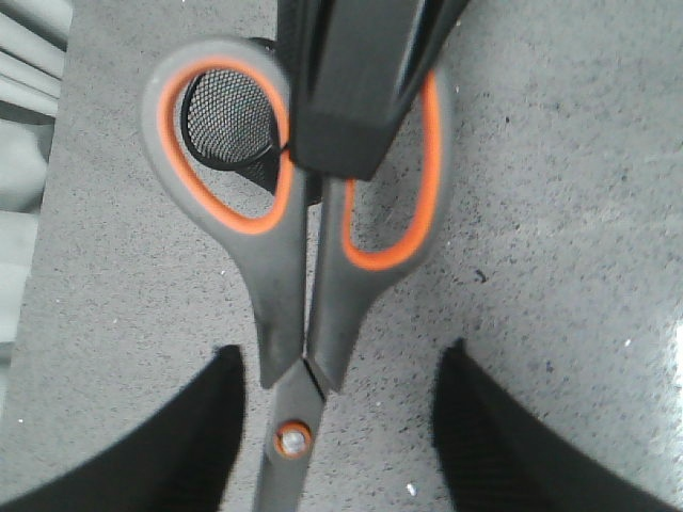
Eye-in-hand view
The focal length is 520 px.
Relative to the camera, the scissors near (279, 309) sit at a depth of 5.3 inches.
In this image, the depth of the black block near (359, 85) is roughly 4.4 inches.
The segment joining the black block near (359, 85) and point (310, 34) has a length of 0.6 inches.
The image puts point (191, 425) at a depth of 3.1 inches.
